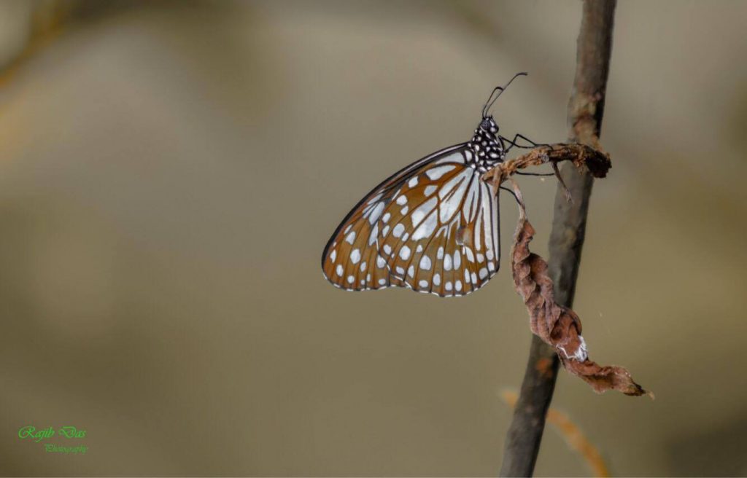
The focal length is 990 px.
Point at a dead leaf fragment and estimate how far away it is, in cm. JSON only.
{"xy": [559, 315], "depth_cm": 18.8}
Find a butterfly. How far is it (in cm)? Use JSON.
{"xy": [427, 223], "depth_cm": 23.5}
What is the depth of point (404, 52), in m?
0.334
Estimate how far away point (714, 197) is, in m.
0.334
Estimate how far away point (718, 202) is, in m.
0.334
